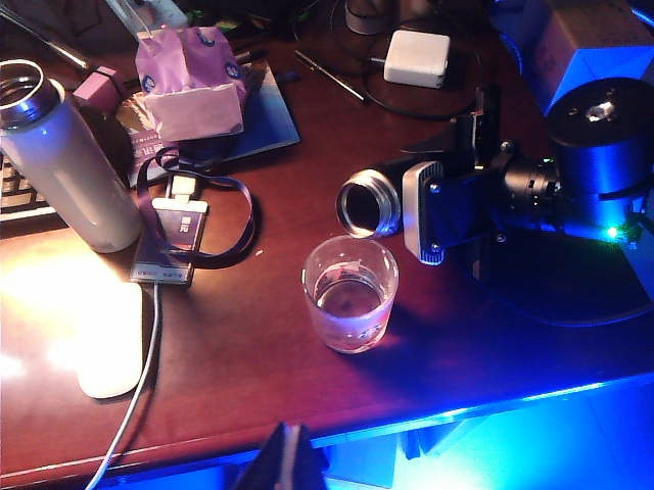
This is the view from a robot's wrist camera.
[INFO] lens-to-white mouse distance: 441 millimeters
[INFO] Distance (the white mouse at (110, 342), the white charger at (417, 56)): 497 millimeters
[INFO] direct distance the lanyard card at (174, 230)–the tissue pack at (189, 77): 167 millimeters
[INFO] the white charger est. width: 80 millimeters
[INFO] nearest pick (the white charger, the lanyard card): the lanyard card
